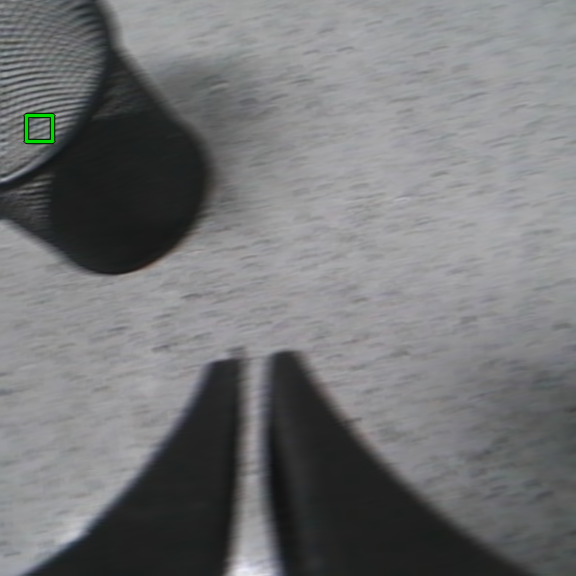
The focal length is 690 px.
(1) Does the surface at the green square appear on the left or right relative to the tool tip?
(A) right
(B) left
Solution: (B) left
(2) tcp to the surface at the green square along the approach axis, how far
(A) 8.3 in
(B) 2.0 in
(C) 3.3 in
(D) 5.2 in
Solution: (A) 8.3 in
